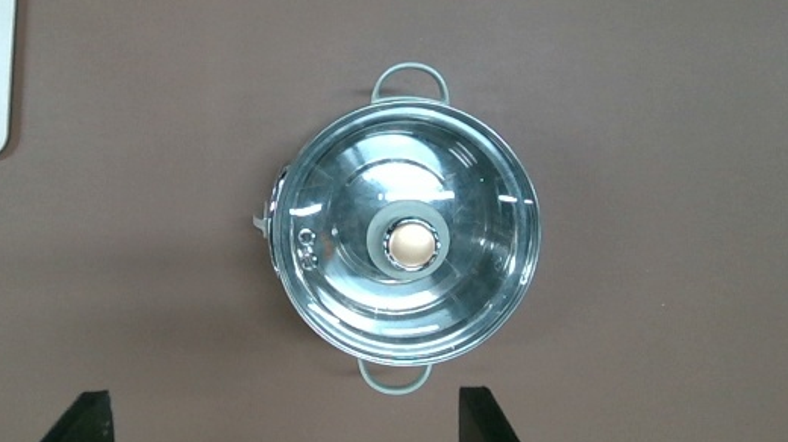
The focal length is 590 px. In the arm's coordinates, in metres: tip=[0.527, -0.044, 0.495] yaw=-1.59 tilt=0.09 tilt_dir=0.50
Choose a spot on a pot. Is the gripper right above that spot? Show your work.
Pot: pixel (400, 221)
Spot straight below the gripper: (329, 226)
Error right in the image ≈ 0.063 m
Error up in the image ≈ 0.016 m
Image right, in the arm's axes = (cos(yaw), sin(yaw)) = (cos(-1.59), sin(-1.59)) = (-0.019, -1.000)
Image up, in the arm's axes = (-sin(yaw), cos(yaw)) = (1.000, -0.019)
Move = error right * image right + error up * image up = 0.063 * (-0.019, -1.000) + 0.016 * (1.000, -0.019) = (0.015, -0.063) m
Goal = tip + move = (0.527, -0.044) + (0.015, -0.063) = (0.542, -0.107) m
Length of the move = sqrt(0.015^2 + (-0.063)^2) = 0.065 m
Lined up (within 0.02 m)? 0.065 >= 0.02, so no
